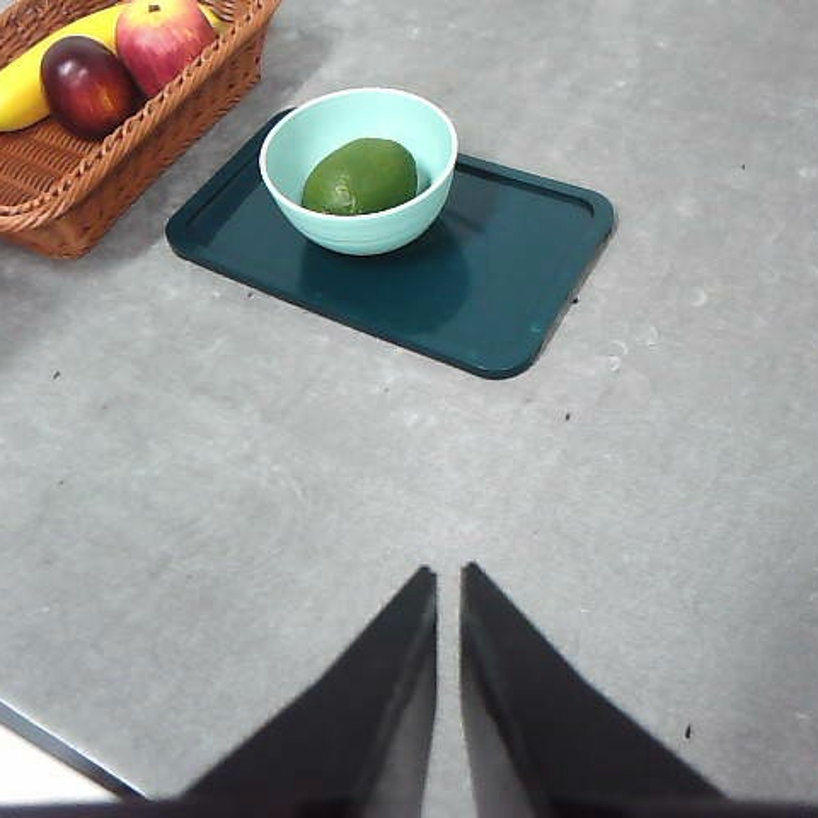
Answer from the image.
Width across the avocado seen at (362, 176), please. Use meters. To grasp the avocado seen at (362, 176), the gripper must open about 0.067 m.
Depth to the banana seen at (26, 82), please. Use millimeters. Looking through the camera, the banana seen at (26, 82) is about 546 mm away.
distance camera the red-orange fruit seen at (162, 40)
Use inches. The estimated depth of the red-orange fruit seen at (162, 40) from the camera is 20.9 in.
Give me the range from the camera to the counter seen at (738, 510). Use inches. The range from the camera to the counter seen at (738, 510) is 15.2 in.
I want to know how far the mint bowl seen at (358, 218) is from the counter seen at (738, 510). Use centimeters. The actual distance between the mint bowl seen at (358, 218) and the counter seen at (738, 510) is close to 25.5 cm.
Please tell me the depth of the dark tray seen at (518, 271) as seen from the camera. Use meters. From the lens, the dark tray seen at (518, 271) is about 0.480 m away.
